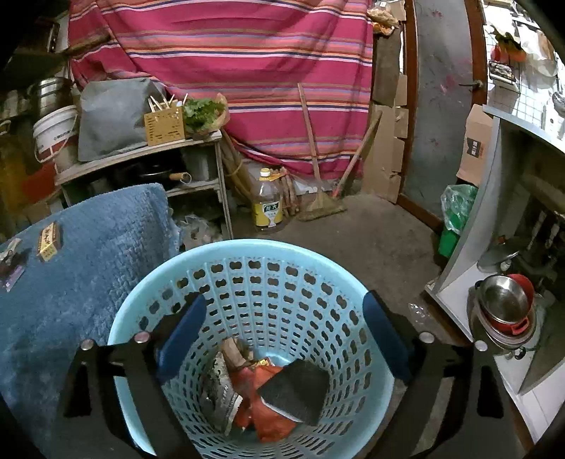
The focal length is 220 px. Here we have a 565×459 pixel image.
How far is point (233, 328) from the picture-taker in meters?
0.305

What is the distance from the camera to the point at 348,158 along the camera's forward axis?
1368 mm

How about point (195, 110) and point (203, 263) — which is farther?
point (195, 110)

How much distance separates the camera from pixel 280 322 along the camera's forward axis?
30.1cm

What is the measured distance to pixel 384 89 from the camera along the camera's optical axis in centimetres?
113.1

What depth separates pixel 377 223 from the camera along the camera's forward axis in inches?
48.34

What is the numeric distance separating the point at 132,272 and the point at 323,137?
128.3 cm

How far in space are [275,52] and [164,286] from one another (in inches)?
48.33

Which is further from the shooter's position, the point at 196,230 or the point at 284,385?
the point at 196,230

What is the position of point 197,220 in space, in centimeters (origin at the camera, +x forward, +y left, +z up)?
(96.0, 40.1, 5.5)

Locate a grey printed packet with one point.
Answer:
(219,392)

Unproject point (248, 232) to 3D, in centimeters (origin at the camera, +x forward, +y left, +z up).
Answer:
(113.0, 18.4, -0.5)

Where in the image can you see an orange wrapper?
[265, 420]

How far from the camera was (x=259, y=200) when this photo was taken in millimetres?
1072

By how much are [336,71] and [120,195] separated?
4.291 ft

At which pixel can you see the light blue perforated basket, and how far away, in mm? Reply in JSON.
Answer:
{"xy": [254, 246], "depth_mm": 250}

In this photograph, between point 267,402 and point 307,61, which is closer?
point 267,402

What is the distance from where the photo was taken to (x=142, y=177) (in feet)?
2.307

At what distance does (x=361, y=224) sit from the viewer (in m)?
1.220

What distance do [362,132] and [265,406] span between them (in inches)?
59.52
